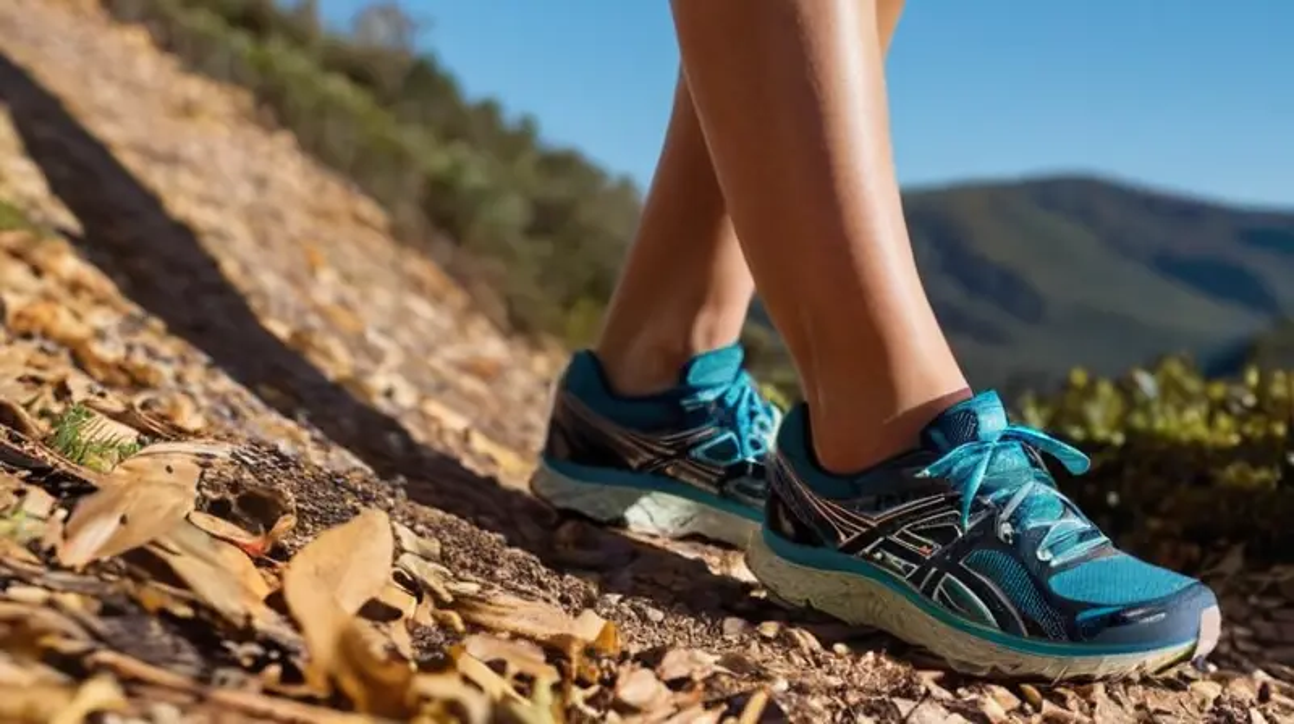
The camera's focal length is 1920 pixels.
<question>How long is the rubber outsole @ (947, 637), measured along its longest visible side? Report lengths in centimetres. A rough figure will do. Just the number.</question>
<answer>25</answer>
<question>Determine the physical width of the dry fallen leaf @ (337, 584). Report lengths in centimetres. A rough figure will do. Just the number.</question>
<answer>4</answer>
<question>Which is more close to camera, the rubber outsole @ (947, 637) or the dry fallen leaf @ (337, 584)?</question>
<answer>dry fallen leaf</answer>
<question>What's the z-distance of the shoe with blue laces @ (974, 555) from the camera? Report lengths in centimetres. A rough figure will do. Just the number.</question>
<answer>101</answer>
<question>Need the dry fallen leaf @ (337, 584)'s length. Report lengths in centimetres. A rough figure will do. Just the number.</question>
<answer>8</answer>
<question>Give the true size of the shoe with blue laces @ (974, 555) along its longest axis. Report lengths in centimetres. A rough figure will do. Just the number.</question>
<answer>25</answer>
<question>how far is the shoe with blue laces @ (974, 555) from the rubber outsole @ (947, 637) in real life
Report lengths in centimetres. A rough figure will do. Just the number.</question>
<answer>5</answer>
